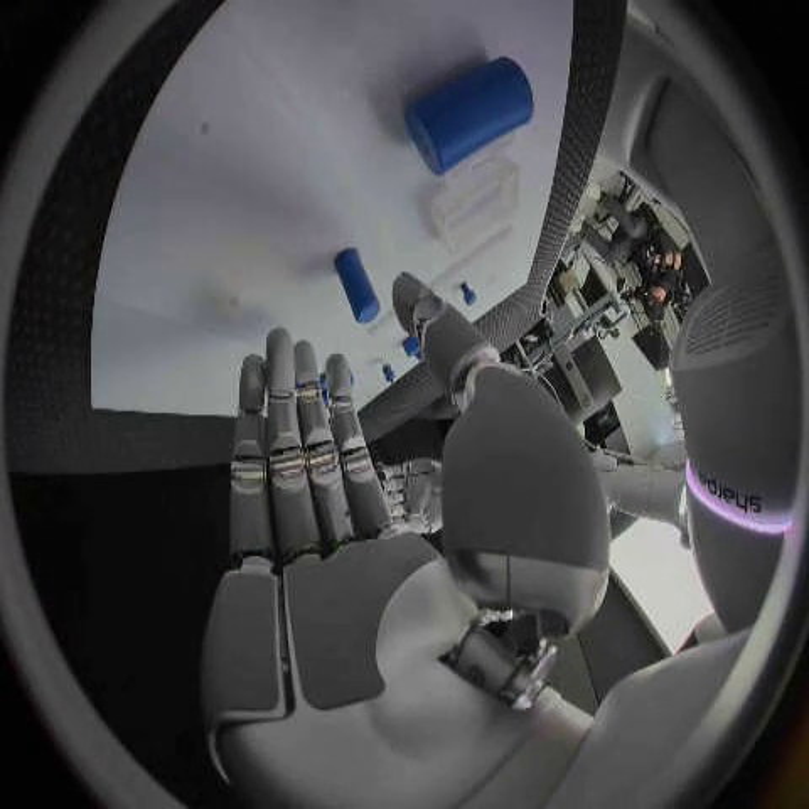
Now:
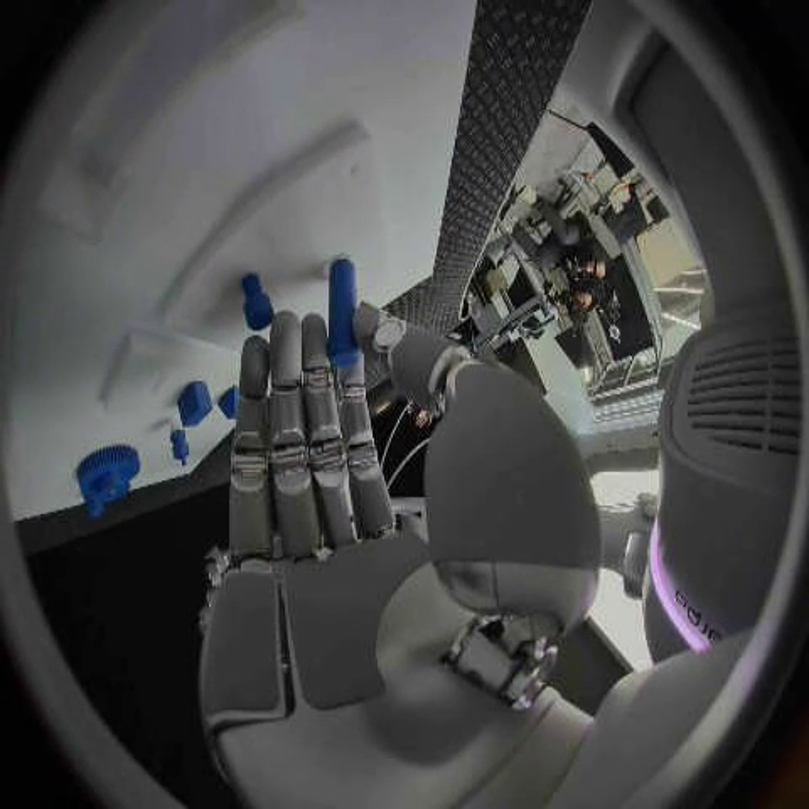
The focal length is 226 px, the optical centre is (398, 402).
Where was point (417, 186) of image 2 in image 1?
[525, 242]
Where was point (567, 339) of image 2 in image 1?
[645, 338]
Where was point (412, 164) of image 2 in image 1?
[524, 234]
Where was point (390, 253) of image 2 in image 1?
[509, 273]
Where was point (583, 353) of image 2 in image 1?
[662, 352]
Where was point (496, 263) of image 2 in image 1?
[567, 265]
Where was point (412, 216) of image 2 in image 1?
[521, 255]
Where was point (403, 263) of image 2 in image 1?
[513, 278]
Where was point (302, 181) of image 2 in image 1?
[490, 247]
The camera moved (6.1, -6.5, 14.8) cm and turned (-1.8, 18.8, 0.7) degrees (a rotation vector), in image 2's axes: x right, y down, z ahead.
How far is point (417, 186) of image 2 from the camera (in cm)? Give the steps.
Match in image 1: (525, 242)
Lens distortion: too large to triangulate
Depth ≈ 10.6 cm
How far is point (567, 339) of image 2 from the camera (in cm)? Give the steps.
Match in image 1: (645, 338)
Lens distortion: too large to triangulate
Depth ≈ 240.8 cm
